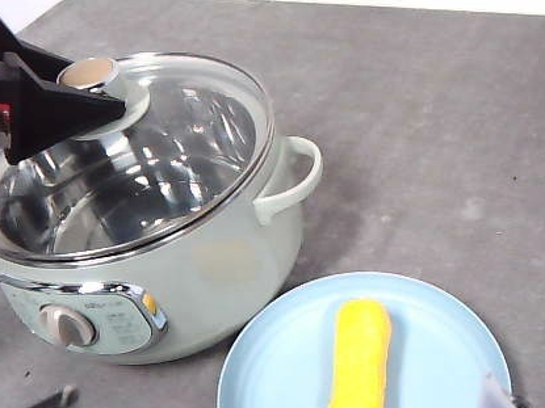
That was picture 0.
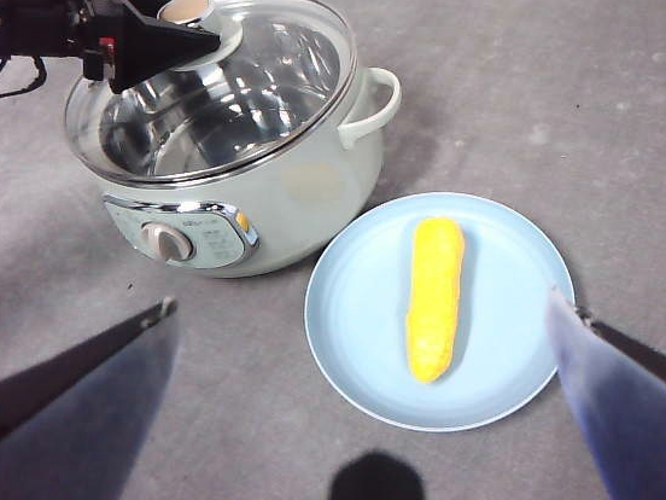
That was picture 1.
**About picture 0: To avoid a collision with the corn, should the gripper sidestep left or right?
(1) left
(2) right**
(1)

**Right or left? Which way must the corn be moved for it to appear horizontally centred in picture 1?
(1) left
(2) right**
(1)

